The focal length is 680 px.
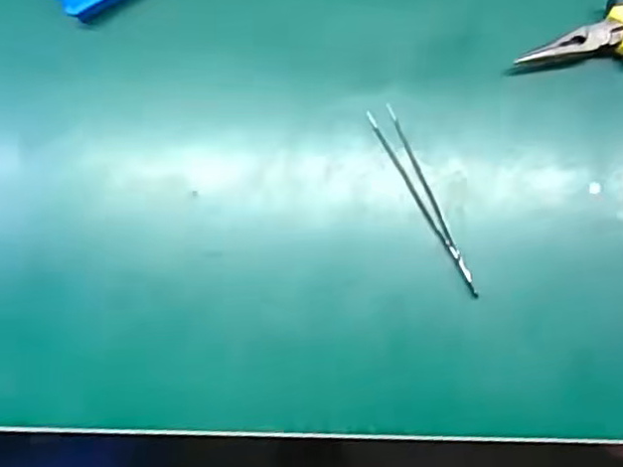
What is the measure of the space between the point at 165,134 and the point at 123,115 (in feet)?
0.104

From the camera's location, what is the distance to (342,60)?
0.448 m

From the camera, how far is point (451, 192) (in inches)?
16.60

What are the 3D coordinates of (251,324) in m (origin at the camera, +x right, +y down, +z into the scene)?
(-0.034, 0.055, 0.417)

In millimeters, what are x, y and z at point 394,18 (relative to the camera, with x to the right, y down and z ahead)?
(57, -143, 447)

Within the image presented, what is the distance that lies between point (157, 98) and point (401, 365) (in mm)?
234

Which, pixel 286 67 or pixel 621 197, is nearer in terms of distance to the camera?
pixel 621 197

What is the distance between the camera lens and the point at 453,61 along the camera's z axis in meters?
0.436

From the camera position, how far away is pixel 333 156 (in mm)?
435

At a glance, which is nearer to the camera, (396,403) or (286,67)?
(396,403)

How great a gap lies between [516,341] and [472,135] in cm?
13.3

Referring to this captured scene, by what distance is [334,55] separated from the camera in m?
0.449

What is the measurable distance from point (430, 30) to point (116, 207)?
0.231m

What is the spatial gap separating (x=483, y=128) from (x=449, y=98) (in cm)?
2.9

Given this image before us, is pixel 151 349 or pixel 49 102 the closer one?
pixel 151 349

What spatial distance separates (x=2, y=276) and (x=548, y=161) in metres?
0.343

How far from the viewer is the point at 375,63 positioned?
1.458ft

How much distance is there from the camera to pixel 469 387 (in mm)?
403

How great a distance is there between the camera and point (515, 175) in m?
0.419

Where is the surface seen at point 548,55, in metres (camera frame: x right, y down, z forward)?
(0.153, -0.115, 0.419)

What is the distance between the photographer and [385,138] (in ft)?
1.416
